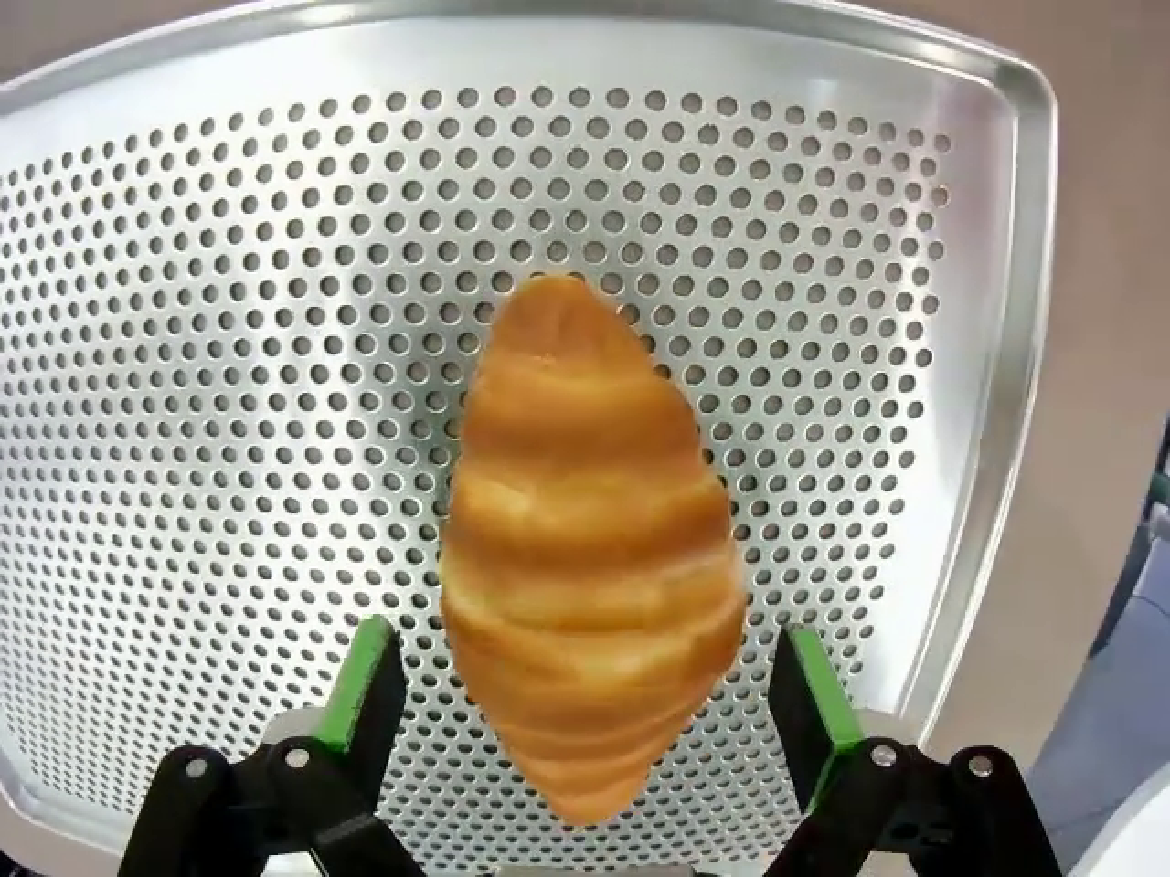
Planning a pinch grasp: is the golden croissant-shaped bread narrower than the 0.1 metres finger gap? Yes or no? Yes
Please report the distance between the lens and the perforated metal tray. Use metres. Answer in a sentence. It's about 0.140 metres away.
